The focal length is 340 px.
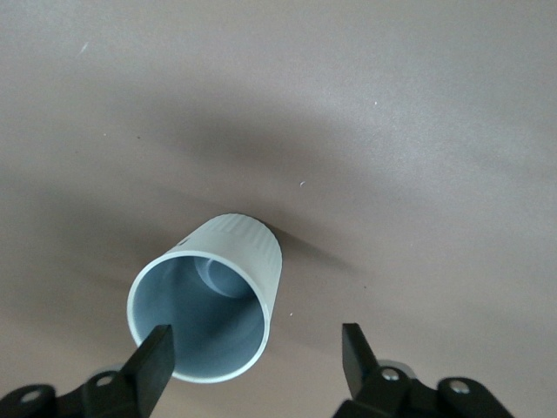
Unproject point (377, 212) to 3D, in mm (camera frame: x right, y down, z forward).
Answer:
(74, 2, 257)

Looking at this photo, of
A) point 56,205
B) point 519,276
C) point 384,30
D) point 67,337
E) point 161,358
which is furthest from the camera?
point 67,337

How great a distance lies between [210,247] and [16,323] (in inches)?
10.32

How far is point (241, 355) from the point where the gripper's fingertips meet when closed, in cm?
5.8

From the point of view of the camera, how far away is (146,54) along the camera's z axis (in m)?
0.250

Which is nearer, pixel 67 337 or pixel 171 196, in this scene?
pixel 171 196

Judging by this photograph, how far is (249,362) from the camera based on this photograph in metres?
0.198

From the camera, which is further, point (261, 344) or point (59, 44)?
point (59, 44)

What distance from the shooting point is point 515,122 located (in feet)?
0.755

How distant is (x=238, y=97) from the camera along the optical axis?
9.82 inches

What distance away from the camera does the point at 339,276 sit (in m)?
0.273

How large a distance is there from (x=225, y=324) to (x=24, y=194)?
0.211 m

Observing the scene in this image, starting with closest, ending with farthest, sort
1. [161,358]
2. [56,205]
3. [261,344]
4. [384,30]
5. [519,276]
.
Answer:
1. [161,358]
2. [261,344]
3. [384,30]
4. [519,276]
5. [56,205]

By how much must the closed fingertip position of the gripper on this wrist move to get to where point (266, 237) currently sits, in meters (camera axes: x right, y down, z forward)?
(0.000, -0.039, 0.093)

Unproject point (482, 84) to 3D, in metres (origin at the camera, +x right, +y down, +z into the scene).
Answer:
(0.137, -0.086, 0.227)

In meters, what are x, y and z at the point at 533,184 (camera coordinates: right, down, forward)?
(0.180, -0.019, 0.238)

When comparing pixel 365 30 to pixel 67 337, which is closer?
pixel 365 30

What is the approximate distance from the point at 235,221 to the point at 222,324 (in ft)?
0.255

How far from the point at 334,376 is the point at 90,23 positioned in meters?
0.347

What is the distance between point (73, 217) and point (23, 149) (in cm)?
6.9

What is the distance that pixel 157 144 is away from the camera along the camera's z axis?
0.871 feet

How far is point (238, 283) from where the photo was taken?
0.926 ft

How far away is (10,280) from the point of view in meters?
0.314

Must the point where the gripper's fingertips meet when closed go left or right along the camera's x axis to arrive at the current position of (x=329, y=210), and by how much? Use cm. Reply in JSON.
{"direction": "right", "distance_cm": 4.8}

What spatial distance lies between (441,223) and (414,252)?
3.0cm

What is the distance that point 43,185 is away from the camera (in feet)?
0.938

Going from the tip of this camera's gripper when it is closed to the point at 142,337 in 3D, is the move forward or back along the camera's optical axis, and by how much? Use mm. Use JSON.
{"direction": "forward", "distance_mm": 42}
